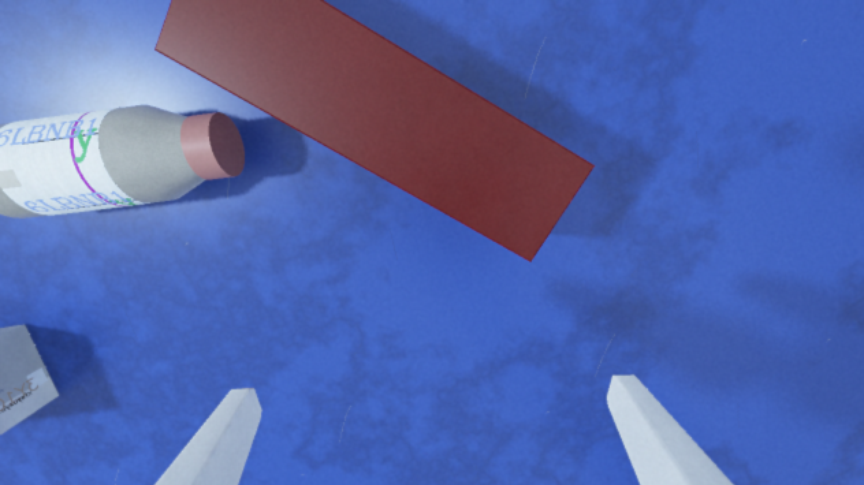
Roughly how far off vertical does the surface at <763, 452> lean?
around 90°
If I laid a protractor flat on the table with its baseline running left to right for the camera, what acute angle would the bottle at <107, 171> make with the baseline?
around 7°
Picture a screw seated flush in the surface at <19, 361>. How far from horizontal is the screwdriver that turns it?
around 0°
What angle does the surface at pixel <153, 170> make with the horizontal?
around 32°
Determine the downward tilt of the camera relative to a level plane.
around 75°
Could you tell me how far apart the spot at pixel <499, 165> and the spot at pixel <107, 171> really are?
around 0.17 metres
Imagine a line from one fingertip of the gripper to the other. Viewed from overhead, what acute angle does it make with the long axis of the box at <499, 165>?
around 31°
